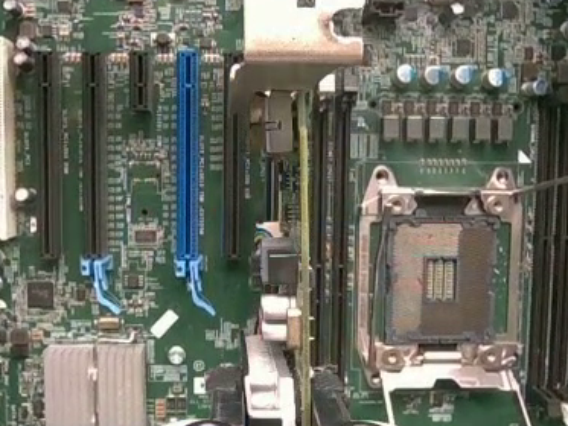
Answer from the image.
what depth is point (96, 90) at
roughly 255 millimeters
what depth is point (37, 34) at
roughly 255 millimeters
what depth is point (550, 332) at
roughly 290 millimeters
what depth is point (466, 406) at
roughly 291 millimeters
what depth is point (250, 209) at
roughly 270 millimeters
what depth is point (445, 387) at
roughly 283 millimeters
